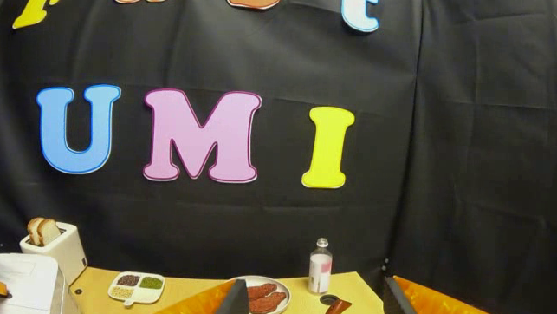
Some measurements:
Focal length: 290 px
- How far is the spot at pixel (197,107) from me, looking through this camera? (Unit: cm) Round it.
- around 81 centimeters
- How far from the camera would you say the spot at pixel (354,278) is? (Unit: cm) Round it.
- around 75 centimeters
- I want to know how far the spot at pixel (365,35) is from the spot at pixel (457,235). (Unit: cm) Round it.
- around 89 centimeters
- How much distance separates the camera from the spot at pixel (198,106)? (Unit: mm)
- around 814 millimeters
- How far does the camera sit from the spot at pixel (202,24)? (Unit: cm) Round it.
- around 78 centimeters
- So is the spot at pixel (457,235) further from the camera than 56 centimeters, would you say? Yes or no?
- yes
